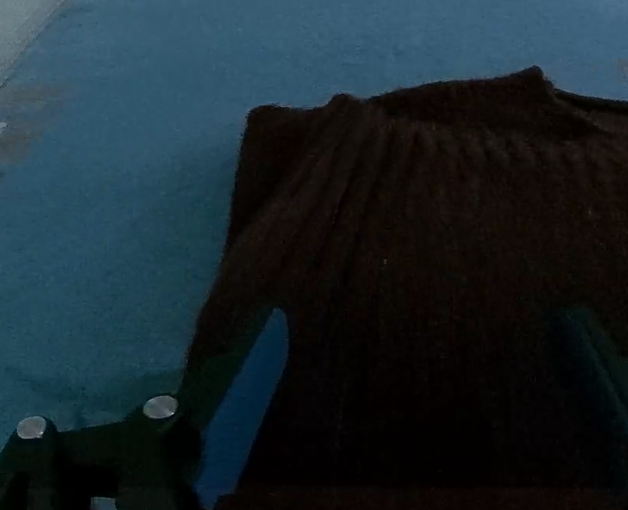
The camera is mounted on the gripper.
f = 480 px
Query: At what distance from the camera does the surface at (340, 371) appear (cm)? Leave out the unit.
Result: 16.4
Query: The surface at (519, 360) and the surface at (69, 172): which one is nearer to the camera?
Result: surface at (519, 360)
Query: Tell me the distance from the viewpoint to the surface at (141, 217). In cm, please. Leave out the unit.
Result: 26.7
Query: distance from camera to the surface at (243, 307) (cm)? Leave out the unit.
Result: 18.0
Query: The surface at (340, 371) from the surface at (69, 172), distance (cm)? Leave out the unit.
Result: 24.2
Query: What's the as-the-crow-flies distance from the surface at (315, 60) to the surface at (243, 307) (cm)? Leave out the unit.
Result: 21.2
